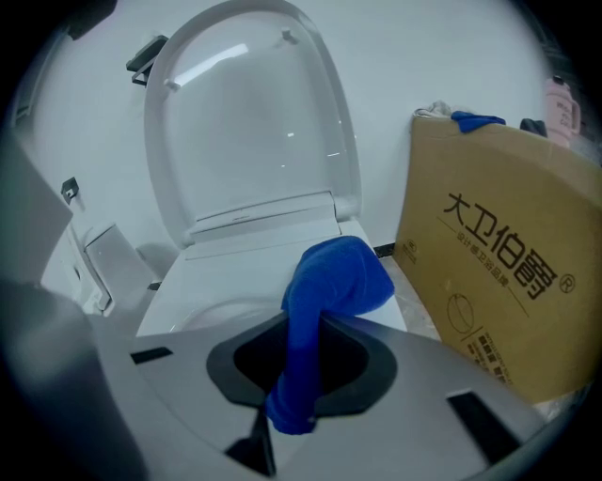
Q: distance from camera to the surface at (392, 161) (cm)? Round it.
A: 42 centimetres
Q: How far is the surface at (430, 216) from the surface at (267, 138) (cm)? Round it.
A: 52 centimetres
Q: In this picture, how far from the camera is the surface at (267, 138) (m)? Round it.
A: 0.21 metres
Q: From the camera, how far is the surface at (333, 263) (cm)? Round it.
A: 11 centimetres
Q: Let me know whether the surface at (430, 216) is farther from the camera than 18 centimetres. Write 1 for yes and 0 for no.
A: 1
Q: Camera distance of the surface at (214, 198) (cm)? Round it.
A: 26 centimetres
